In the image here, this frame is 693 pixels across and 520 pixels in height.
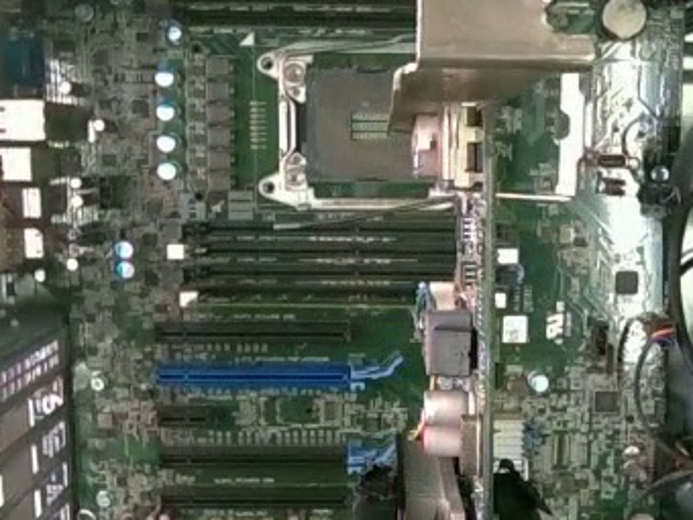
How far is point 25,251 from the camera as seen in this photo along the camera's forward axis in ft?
1.204

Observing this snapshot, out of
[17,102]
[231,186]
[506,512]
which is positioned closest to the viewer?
[506,512]

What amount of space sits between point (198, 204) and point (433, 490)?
259mm

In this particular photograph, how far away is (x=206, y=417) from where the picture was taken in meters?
0.387

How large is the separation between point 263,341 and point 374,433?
0.226ft

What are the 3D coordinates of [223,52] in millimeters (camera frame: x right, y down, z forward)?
(-55, -94, 366)

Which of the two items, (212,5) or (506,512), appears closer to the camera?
(506,512)

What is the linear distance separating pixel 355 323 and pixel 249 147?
0.310ft

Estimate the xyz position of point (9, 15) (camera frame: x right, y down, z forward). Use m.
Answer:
(-0.147, -0.107, 0.361)

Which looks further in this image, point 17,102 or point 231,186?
point 231,186

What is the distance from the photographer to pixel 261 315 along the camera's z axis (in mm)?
380

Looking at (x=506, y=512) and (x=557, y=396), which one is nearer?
(x=506, y=512)

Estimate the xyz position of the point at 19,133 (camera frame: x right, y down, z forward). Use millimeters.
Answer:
(-136, -53, 346)

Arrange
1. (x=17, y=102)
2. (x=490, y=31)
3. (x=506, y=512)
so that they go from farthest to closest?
1. (x=17, y=102)
2. (x=506, y=512)
3. (x=490, y=31)

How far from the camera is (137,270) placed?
381 millimetres

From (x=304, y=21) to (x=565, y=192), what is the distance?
139 millimetres

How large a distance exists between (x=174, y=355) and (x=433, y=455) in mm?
256

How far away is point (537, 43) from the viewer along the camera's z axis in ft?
0.346

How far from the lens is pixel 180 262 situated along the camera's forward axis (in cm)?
37.8

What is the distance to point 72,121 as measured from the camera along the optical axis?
373 mm

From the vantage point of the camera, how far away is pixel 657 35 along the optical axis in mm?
354

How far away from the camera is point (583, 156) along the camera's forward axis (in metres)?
0.314

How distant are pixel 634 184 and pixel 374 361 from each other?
0.148 m
